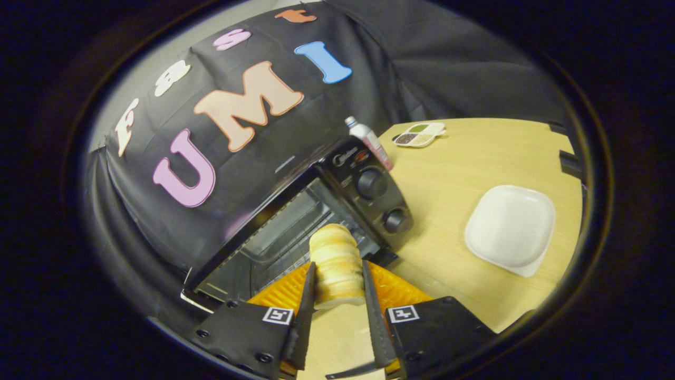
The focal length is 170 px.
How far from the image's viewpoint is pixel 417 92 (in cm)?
68.0

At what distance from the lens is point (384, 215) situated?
0.661 feet

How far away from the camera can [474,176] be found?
0.265 m

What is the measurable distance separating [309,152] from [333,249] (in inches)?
21.26

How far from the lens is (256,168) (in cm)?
55.7

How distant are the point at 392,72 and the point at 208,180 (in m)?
0.987

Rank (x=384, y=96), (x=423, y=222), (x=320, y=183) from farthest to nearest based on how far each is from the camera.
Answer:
(x=384, y=96), (x=423, y=222), (x=320, y=183)

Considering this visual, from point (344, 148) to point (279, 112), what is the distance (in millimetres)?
511

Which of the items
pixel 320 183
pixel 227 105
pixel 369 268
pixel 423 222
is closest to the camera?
pixel 369 268

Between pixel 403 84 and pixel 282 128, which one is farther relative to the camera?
pixel 403 84

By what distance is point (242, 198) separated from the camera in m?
0.570

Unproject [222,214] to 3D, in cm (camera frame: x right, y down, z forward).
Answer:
(-46.2, 7.8, 55.8)

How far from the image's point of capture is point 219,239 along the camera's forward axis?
578 millimetres

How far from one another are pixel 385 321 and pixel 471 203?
272mm

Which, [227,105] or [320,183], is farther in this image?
[227,105]

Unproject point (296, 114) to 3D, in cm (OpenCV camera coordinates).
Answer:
(-16.2, -34.0, 54.2)

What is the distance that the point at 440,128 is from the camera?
17.47 inches

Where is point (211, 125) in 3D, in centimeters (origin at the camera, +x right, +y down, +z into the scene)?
(-46.5, -29.3, 43.6)

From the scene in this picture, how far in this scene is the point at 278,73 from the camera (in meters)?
0.451

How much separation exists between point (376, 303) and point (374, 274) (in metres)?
0.041

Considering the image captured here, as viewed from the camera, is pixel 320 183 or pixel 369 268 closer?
pixel 369 268

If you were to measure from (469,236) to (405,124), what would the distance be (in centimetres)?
63.3

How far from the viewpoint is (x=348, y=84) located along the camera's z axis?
56.3 centimetres
